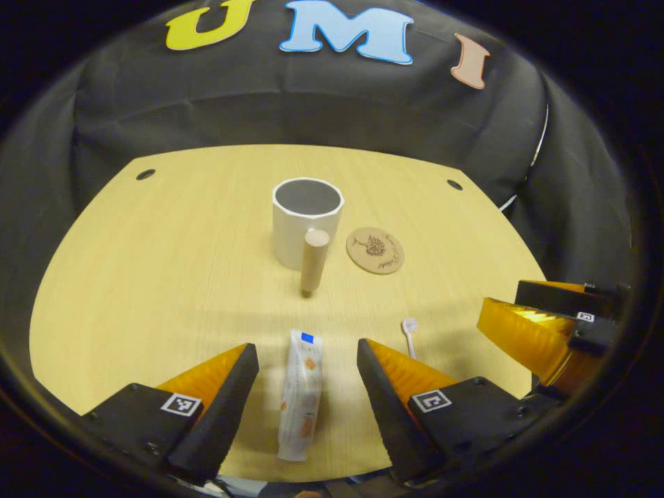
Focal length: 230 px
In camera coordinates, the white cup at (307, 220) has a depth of 18.8 centimeters.
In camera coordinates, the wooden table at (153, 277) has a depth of 20.1 centimeters.
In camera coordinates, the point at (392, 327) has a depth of 21.9 centimeters.
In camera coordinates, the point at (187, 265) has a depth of 22.3 centimeters.
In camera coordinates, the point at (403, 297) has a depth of 24.8 centimeters.
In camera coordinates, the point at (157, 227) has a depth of 25.2 centimeters.
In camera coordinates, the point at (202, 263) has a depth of 23.0 centimeters.
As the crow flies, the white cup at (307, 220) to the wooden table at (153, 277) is 20.4 centimeters.
